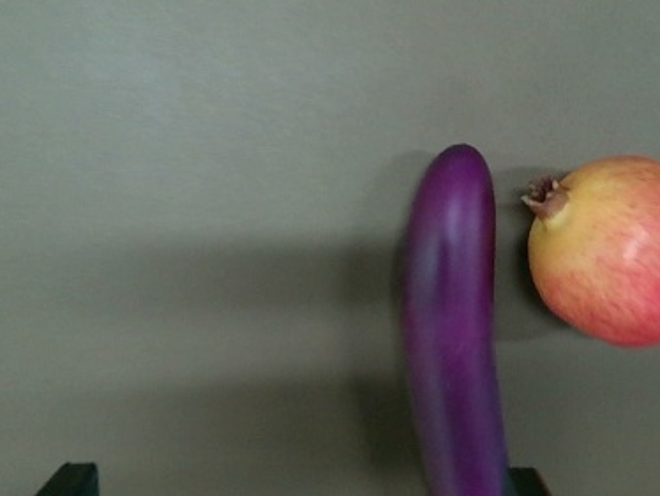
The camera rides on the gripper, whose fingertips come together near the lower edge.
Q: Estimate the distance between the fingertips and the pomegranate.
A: 15.8 cm
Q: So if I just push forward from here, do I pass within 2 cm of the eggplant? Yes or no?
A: no
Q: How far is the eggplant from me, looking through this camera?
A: 29.0 cm
